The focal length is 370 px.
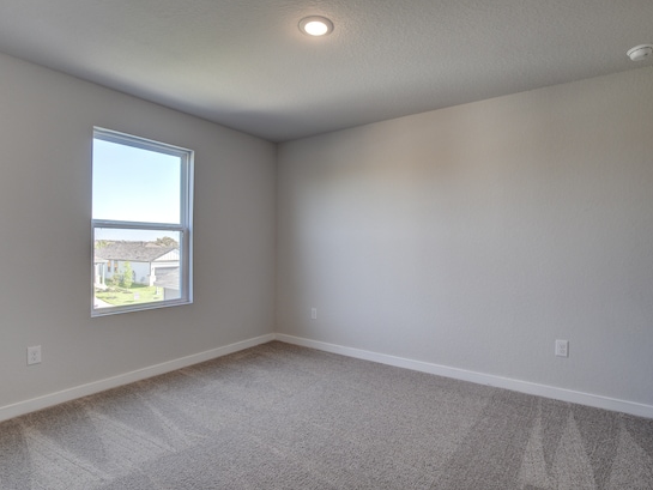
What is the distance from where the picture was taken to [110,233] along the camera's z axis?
3042mm

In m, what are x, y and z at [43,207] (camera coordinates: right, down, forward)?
(-1.98, -0.26, 2.62)

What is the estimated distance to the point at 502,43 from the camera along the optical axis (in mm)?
2209

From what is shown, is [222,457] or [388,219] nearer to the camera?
[222,457]

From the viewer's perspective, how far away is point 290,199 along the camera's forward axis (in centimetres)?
442

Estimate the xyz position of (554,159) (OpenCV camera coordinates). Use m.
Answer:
(1.76, -0.66, 2.77)

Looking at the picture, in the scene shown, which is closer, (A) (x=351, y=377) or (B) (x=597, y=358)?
(B) (x=597, y=358)

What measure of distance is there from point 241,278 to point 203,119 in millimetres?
1708

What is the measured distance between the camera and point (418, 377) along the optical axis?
324 cm

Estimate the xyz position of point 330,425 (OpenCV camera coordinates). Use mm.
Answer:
(26, 1182, 2399)

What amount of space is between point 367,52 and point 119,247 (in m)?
2.49

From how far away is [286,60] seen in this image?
2466 millimetres

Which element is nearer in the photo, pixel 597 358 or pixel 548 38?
pixel 548 38

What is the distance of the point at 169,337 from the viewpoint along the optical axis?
3.45 m

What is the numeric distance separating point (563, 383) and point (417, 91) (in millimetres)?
2536

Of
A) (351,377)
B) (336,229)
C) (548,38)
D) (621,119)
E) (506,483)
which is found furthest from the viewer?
(336,229)

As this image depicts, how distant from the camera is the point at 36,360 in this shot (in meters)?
2.61

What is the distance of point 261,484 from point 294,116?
3.00 metres

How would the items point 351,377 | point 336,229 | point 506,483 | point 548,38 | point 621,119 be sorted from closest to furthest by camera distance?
point 506,483, point 548,38, point 621,119, point 351,377, point 336,229

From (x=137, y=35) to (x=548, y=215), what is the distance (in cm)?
307

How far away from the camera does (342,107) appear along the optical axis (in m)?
3.31

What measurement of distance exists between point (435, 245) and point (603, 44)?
1813mm

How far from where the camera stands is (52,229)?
2.67 meters
